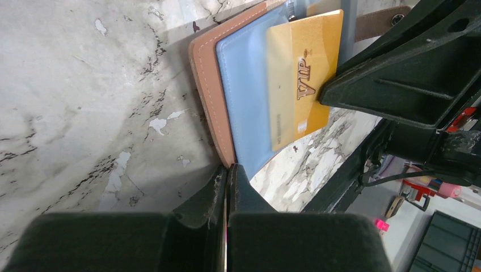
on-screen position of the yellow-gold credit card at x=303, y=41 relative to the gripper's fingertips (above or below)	above
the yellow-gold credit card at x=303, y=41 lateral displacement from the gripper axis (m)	0.042 to the right
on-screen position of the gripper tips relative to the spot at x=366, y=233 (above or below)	above
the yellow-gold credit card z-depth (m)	0.141
